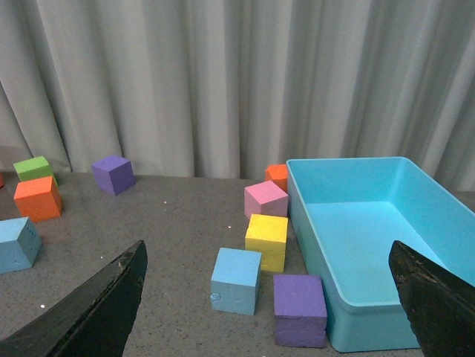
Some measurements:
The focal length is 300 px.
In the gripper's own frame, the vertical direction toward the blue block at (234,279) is down.
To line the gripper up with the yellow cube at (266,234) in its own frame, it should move 0.033 metres right and 0.220 metres down.
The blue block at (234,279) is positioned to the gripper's left.
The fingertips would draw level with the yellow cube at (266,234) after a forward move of 0.268 metres.
